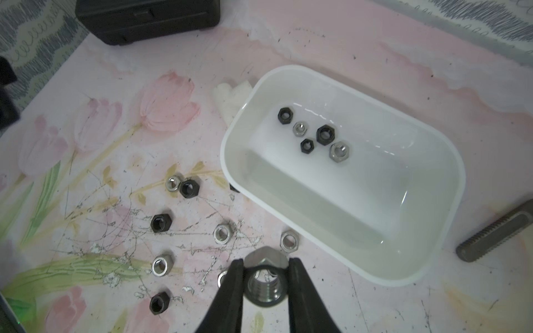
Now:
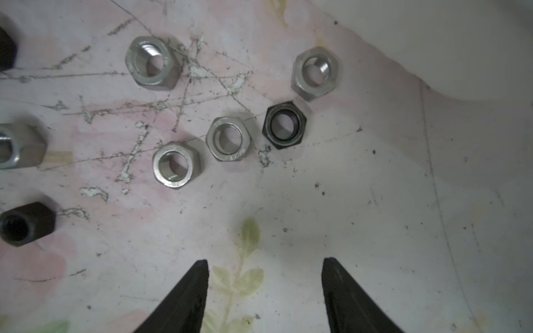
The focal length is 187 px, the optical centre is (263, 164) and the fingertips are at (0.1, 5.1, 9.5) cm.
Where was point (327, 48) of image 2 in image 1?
[294, 230]
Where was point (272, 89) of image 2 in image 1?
[271, 244]
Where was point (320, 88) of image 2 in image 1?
[290, 250]
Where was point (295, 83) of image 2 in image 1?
[281, 244]
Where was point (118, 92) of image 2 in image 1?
[206, 242]
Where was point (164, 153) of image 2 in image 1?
[223, 274]
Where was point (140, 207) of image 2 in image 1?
[207, 299]
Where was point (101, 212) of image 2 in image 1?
[189, 300]
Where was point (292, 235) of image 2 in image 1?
[281, 325]
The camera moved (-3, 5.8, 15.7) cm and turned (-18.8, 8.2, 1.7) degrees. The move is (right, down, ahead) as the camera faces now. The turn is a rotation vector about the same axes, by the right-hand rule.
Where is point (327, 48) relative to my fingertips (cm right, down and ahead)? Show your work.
In image 1: (294, 230)
Lens distortion: small, but non-square pixels can throw off triangulation
Depth by eye ≈ 11.4 cm
Right of the camera ≈ 3.9 cm
Down from the camera ≈ -6.5 cm
From the fingertips = (right, down, depth) - fingertips = (3.9, -6.5, 11.4) - (0.1, 5.1, 9.5) = (3.8, -11.6, 1.9) cm
Between the fingers? no
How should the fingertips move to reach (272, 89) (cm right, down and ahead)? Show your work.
In image 1: (271, 244)
Lens distortion: small, but non-square pixels can throw off triangulation
Depth by eye ≈ 11.5 cm
Right of the camera ≈ 0.5 cm
Down from the camera ≈ -4.3 cm
From the fingertips = (right, down, depth) - fingertips = (0.5, -4.3, 11.5) - (0.1, 5.1, 9.5) = (0.4, -9.4, 2.0) cm
Between the fingers? no
